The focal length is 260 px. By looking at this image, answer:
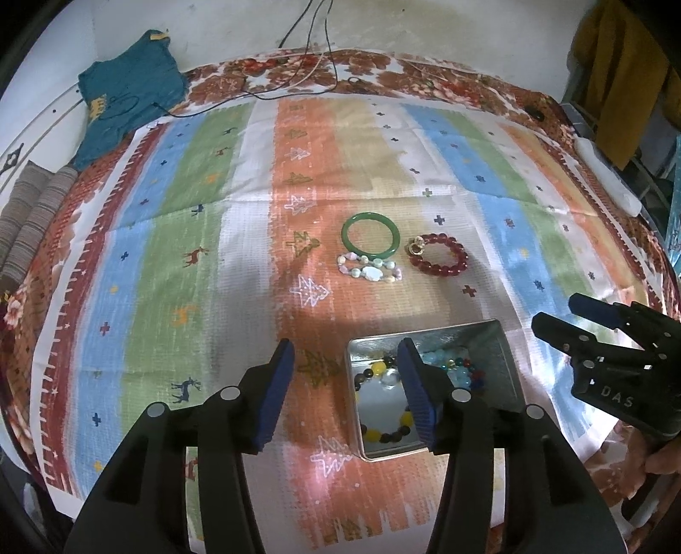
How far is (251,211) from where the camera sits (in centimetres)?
32.5

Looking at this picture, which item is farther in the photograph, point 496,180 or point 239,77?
point 239,77

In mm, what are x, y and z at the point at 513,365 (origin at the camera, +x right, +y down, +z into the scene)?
(141, 70, 179)

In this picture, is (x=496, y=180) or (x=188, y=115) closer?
(x=496, y=180)

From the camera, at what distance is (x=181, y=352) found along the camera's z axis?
22.2 centimetres

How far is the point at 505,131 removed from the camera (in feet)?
1.94

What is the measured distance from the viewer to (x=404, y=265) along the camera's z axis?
1.009ft

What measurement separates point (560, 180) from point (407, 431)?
2.436 ft

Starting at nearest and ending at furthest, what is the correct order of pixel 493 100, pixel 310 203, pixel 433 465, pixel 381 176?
pixel 433 465, pixel 310 203, pixel 381 176, pixel 493 100

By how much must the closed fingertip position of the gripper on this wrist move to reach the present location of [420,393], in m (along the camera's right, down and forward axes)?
(0.027, 0.005, -0.048)

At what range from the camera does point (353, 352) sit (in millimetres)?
203

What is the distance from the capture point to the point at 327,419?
207mm

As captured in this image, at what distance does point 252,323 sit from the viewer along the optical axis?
246mm

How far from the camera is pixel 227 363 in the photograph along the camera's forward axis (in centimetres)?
22.2

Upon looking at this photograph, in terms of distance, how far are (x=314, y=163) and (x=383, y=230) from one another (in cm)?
17.2

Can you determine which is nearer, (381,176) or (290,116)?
(381,176)

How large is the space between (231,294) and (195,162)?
0.30 meters

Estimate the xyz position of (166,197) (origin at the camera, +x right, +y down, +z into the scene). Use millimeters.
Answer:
(-288, -135, 335)

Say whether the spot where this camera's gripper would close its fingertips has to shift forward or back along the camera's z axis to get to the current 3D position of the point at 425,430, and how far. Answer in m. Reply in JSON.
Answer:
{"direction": "back", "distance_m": 0.058}

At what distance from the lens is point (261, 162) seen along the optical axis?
1.268ft

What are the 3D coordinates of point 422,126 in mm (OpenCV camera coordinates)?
(175, -353, 506)

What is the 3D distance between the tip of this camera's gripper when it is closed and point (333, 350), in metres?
0.12

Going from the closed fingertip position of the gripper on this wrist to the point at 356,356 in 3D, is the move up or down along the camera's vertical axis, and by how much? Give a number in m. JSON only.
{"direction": "down", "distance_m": 0.030}

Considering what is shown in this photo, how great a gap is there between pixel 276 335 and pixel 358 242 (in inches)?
5.85

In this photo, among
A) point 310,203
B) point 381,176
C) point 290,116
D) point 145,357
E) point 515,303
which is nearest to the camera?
point 145,357

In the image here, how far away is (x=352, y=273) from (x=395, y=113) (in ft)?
1.54

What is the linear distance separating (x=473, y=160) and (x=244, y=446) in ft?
1.90
